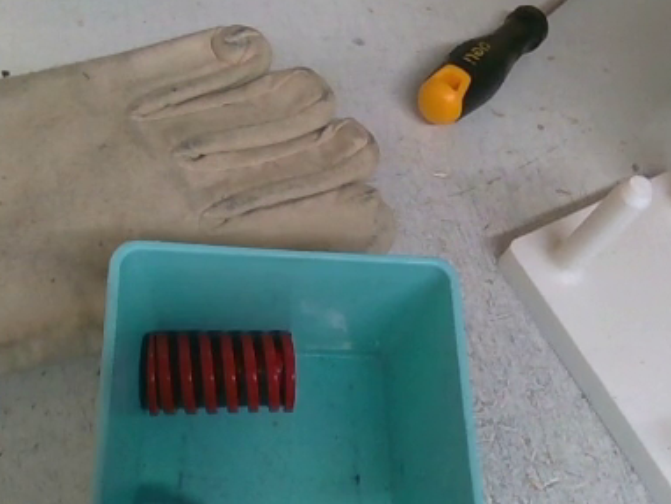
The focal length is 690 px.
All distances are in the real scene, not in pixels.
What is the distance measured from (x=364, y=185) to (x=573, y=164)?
0.405 feet

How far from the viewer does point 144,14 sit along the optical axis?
13.66 inches

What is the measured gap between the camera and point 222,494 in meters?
0.240

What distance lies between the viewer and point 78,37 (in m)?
0.333

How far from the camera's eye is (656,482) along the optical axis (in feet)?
0.881

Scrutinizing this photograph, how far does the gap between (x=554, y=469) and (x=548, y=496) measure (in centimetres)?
1.1

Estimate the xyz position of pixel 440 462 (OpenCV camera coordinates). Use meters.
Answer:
(0.033, 0.067, 0.213)

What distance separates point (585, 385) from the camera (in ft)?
0.947

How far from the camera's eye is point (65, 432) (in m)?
0.245

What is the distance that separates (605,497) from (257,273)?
0.561 ft

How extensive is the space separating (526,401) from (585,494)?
44 millimetres

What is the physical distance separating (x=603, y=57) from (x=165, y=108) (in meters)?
0.249

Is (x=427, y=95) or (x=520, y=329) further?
(x=427, y=95)

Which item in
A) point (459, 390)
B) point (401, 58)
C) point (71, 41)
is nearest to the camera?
point (459, 390)

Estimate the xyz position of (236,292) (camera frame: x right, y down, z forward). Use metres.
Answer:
(-0.033, 0.014, 0.231)

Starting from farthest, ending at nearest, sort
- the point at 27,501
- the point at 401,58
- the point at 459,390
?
1. the point at 401,58
2. the point at 27,501
3. the point at 459,390

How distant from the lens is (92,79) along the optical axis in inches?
11.80

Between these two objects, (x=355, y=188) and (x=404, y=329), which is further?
(x=355, y=188)

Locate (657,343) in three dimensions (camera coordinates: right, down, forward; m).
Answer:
(0.141, 0.040, 0.293)

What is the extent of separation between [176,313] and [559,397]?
16.4 cm

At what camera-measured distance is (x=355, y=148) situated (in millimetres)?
305

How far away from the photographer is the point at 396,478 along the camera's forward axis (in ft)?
0.812
